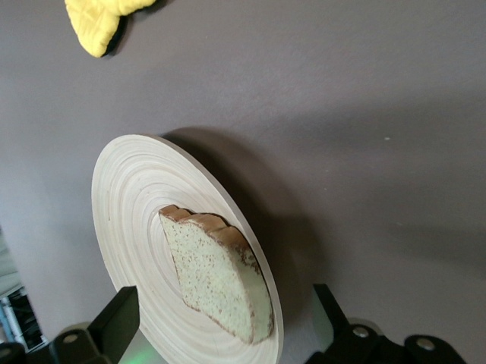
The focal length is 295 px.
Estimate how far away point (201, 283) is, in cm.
29.0
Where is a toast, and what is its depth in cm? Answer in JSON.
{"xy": [217, 277], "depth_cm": 25.6}
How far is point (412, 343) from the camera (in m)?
0.096
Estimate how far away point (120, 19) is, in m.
0.310
